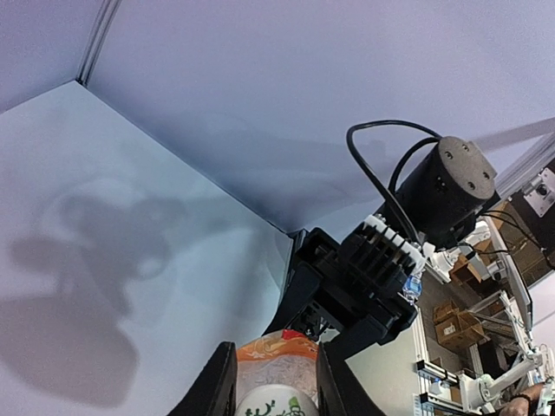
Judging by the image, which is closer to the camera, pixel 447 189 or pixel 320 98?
pixel 447 189

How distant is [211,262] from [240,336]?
0.496ft

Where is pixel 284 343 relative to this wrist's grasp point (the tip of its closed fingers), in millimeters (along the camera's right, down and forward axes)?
(4, 27, 61)

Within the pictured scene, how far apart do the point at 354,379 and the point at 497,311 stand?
12.741 ft

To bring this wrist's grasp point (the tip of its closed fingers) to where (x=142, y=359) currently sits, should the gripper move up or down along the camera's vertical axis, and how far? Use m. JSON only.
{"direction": "down", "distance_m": 0.168}

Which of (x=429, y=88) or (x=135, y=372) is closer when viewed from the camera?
(x=135, y=372)

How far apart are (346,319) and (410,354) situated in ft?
2.47

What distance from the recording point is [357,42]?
506 mm

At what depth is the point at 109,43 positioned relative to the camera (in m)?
0.57

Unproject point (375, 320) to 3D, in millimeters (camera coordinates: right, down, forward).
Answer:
(64, 76, 174)

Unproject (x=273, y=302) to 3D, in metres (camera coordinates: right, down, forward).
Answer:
(-0.004, 0.202, 0.575)

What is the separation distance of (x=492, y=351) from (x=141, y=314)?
3.43m

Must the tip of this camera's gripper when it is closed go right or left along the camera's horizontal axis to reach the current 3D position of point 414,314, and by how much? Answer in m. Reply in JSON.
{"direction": "right", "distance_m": 0.097}

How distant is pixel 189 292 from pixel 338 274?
1.162ft

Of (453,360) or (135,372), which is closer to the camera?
(135,372)

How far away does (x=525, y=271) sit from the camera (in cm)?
304.8

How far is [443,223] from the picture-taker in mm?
194

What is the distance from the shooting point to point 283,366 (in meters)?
0.13

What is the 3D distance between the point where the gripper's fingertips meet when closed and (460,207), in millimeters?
160

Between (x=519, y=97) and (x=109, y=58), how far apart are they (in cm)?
98.3

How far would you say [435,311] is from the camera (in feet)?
9.32

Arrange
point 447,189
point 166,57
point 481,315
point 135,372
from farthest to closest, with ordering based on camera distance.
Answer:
point 481,315 > point 166,57 > point 135,372 > point 447,189

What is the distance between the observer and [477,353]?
240.4 centimetres

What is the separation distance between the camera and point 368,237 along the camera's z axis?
4.94 inches

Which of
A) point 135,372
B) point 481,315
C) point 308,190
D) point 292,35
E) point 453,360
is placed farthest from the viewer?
point 481,315

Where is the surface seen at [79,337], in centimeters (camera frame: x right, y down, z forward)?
(-26.3, 18.1, 30.7)

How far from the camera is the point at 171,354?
1.249 ft
